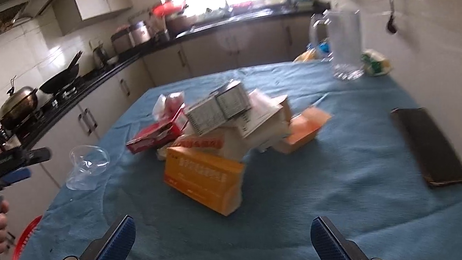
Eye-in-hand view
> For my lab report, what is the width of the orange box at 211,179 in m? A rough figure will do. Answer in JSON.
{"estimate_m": 0.05}
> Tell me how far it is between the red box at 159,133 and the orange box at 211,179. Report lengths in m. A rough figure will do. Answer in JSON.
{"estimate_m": 0.13}
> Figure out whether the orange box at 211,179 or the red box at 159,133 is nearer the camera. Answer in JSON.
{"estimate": "orange box"}
